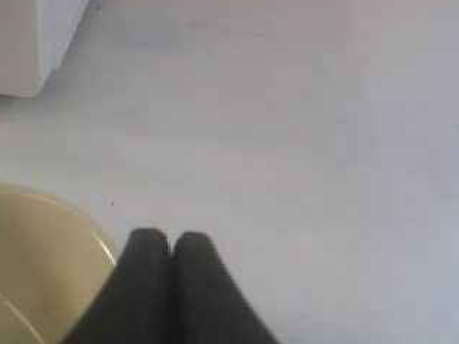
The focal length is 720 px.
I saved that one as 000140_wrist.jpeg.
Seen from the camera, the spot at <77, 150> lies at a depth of 384 mm.
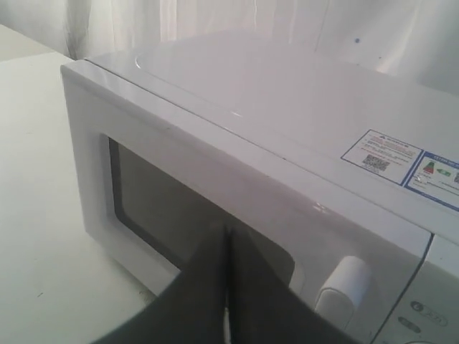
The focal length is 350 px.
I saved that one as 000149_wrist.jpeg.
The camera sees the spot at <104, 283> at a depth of 450 mm.
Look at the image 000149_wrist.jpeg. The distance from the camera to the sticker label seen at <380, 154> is 269 mm.
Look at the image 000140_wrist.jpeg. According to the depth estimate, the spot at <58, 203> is 276 mm from the camera.
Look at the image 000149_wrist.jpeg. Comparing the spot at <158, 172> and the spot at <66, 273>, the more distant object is the spot at <66, 273>.
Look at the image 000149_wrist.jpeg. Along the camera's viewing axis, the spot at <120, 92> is 314 mm out.
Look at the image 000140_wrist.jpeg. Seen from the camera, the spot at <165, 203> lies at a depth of 361 mm.
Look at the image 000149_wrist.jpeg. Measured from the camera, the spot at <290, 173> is 239 mm away.
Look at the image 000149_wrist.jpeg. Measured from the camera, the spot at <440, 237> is 202 mm away.
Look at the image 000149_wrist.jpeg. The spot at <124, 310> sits 423 mm from the camera.
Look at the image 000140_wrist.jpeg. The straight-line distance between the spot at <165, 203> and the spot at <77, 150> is 61 mm.
